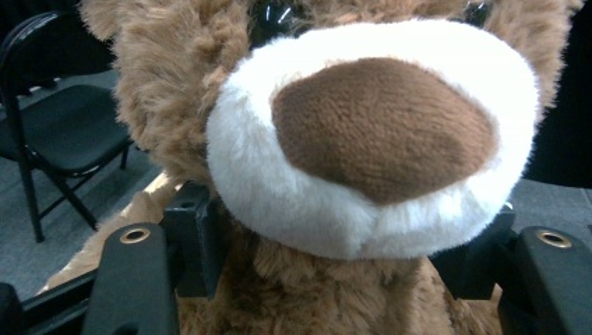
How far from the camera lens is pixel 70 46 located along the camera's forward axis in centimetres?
65.3

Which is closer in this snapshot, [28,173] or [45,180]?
[28,173]

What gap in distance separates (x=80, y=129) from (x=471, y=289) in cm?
104.9

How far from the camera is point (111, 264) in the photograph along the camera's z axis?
2.39 inches

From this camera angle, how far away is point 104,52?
2.454ft

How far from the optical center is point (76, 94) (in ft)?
3.32

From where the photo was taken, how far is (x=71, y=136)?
33.21 inches

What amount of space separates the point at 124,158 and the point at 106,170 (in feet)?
0.31

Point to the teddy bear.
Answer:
(363, 140)

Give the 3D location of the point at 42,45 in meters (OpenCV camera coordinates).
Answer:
(-0.500, -0.242, 0.593)

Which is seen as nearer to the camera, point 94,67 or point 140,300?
point 140,300

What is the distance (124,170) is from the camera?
1.37m

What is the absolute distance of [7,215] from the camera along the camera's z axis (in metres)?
1.15

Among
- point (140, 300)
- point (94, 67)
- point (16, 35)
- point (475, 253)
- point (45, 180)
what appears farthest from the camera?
point (45, 180)

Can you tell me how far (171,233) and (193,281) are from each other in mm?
14

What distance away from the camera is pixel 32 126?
861 mm

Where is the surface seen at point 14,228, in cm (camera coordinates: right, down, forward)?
(-104.6, 22.3, 111.9)

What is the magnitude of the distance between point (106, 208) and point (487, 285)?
1.39 metres
